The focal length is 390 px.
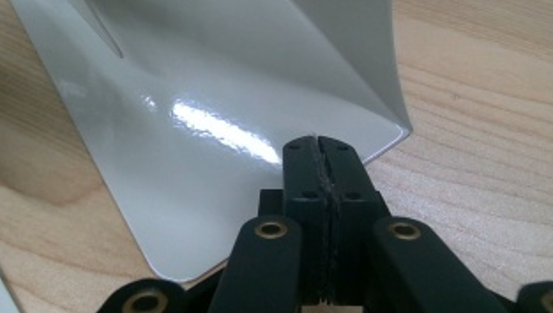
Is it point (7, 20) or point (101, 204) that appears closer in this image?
point (101, 204)

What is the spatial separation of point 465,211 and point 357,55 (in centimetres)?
6.1

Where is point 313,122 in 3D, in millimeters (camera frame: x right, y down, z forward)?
(10, -9, 107)

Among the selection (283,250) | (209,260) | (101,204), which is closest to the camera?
(283,250)

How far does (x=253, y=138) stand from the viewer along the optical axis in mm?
104

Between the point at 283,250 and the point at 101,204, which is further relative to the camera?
the point at 101,204

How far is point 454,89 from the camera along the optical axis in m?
0.125

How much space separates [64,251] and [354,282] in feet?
0.268

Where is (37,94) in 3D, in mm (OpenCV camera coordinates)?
(-80, -21, 130)

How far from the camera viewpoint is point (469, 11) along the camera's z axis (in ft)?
0.450

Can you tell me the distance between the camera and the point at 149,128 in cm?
10.7

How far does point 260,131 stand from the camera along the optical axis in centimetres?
10.5

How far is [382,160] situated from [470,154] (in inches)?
1.08

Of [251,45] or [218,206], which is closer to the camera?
[218,206]

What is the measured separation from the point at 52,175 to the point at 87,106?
25 mm

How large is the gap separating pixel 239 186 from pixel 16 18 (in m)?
0.114

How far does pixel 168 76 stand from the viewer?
0.116m

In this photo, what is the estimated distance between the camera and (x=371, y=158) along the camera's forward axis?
0.382 ft

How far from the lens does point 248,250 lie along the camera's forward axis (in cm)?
6.5

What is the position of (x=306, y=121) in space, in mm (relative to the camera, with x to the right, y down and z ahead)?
(8, -10, 107)

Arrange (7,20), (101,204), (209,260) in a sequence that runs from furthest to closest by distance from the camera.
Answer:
(7,20) → (101,204) → (209,260)

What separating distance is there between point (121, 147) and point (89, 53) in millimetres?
40

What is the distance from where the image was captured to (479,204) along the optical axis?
0.110m
